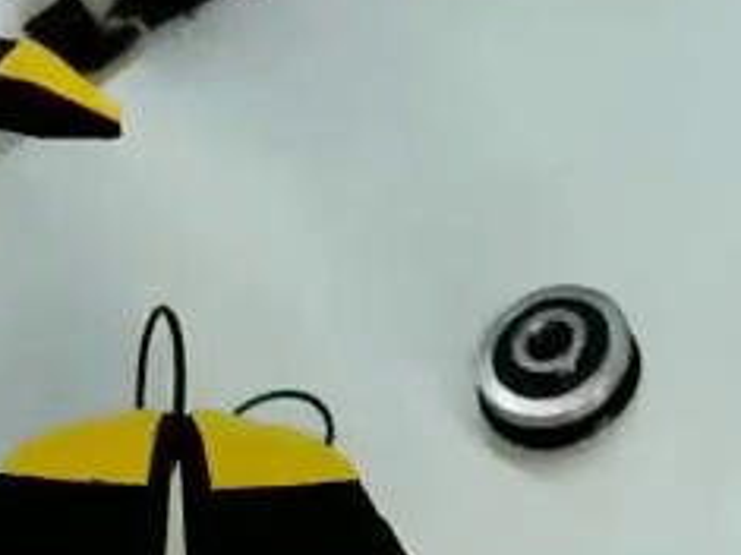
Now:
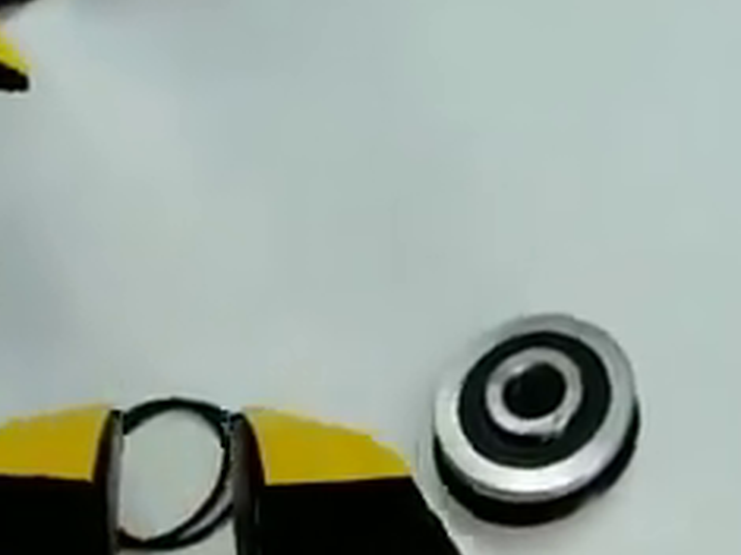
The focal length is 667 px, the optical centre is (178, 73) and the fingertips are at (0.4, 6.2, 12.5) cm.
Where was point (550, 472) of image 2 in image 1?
[566, 399]
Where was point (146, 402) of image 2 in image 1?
[257, 396]
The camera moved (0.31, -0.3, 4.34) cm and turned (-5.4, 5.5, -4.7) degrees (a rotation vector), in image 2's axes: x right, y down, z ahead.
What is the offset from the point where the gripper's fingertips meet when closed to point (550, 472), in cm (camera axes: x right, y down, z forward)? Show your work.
Match in image 1: (566, 399)
Lens distortion: too large to triangulate
Depth by eye ≈ 9.1 cm
Right of the camera ≈ 6.7 cm
Down from the camera ≈ 7.2 cm
Offset = (right, down, depth) − fingertips = (6.7, 7.2, 9.1) − (0.4, 6.2, 12.5) = (6.3, 1.0, -3.4) cm
Would the fingertips close on that exact spot? no
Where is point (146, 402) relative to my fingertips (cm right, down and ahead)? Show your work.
Match in image 1: (257, 396)
Lens distortion: noticeable, but triangulation still works here
Without the rotation = (257, 396) rotated by (5.4, -5.5, 4.7) degrees = (168, 323)
Parallax in y = 323 − 402 = -79 px
Pixels from centre = 323 − 73 = 250 px
Depth = (focal length × move down − pixels from centre × move ahead) ÷ parallax = (667 × (-0.3) − 250 × 4.34) ÷ (-79) = (-200.1 − 1085) ÷ (-79) = -1285.1 ÷ (-79) = 16.3 cm
Right of the camera ≈ -0.8 cm
Down from the camera ≈ 8.8 cm
Offset = (right, down, depth) − fingertips = (-0.8, 8.8, 16.3) − (0.4, 6.2, 12.5) = (-1.2, 2.6, 3.8) cm
Would the fingertips close on that exact spot? no
